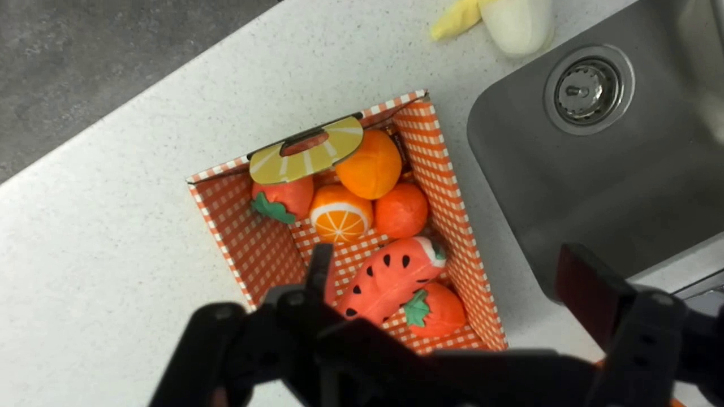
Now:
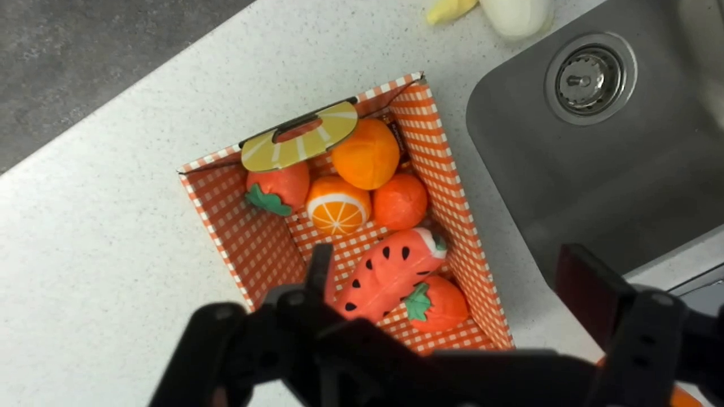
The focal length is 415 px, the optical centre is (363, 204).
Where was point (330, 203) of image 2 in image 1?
[333, 212]
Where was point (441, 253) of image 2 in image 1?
[440, 262]
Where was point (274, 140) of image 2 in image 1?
[281, 153]
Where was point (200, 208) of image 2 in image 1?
[208, 216]
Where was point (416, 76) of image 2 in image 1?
[420, 93]
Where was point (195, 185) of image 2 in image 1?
[203, 194]
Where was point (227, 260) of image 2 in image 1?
[233, 267]
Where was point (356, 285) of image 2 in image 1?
[357, 291]
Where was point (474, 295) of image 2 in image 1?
[471, 303]
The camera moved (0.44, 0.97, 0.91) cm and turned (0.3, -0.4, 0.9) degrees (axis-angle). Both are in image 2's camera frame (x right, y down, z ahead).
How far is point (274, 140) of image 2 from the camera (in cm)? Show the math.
In image 1: (281, 153)
Lens distortion: small
With the camera's turn undone = (281, 153) rotated by (-0.3, 0.4, -0.9) degrees = (283, 157)
Shift in y = 157 - 140 = 17 px
Pixels from centre = 157 - 204 = -47 px
Depth = (focal length · move down - pixels from centre · move ahead) / shift = (415 · 0.97 - (-47) · 0.91) / 17 = (402.55 - (-42.77)) / 17 = 445.32 / 17 = 26.2 cm
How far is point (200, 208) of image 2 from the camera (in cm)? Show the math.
In image 1: (208, 216)
Lens distortion: small
With the camera's turn undone = (208, 216) rotated by (-0.3, 0.4, -0.9) degrees = (211, 221)
Shift in y = 221 - 208 = 13 px
Pixels from centre = 221 - 204 = 17 px
Depth = (focal length · move down - pixels from centre · move ahead) / shift = (415 · 0.97 - 17 · 0.91) / 13 = (402.55 - 15.47) / 13 = 387.08 / 13 = 29.8 cm
